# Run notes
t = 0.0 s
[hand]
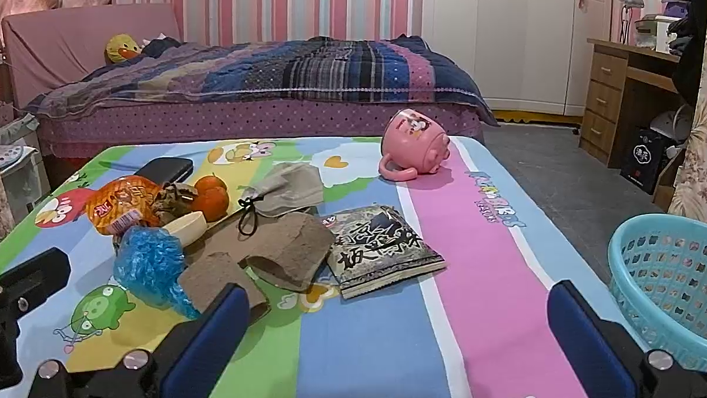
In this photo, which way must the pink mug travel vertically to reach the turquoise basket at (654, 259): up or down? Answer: down
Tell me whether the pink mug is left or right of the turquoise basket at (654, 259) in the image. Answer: left
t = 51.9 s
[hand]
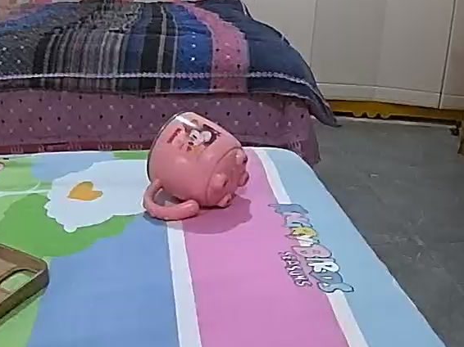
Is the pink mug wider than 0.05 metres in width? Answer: yes
